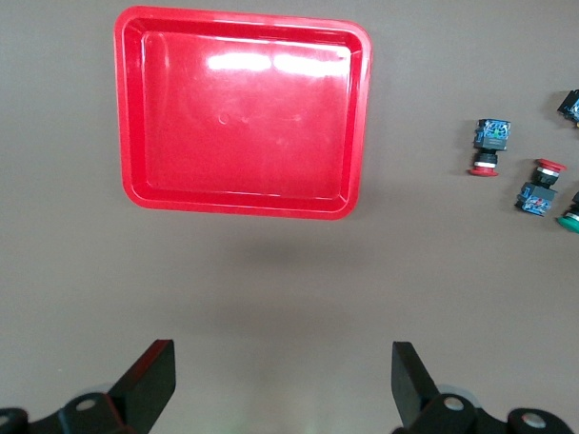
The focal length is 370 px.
The red tray seen at (x=242, y=106) is the target. How far do I shift sideways and vertically to align? No need to be exact. Answer in a sentence.
Answer: 8 centimeters left and 18 centimeters up should do it.
Forward gap along the gripper's axis between gripper tips and the red tray seen at (x=242, y=106)? No need to be exact. Tell me briefly.
Answer: 37 centimeters or so.
